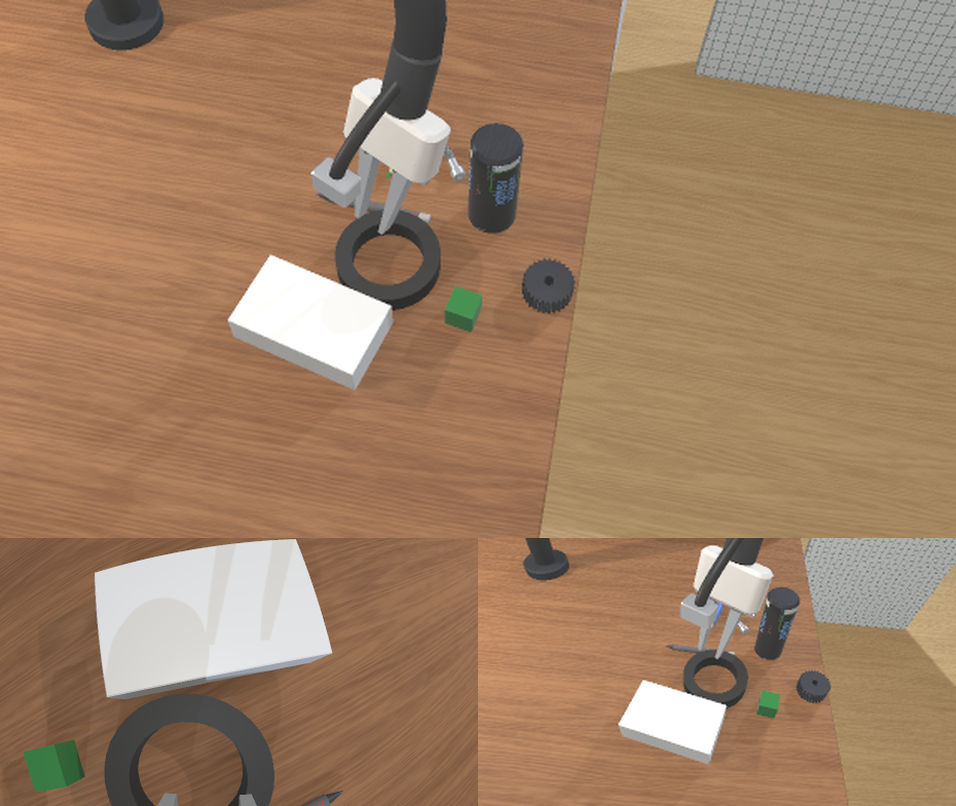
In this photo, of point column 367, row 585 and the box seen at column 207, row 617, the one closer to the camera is the box seen at column 207, row 617.
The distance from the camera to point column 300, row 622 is 6.2 inches.
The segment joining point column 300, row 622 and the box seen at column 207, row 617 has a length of 2.2 inches.
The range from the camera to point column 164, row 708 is 6.1 inches.
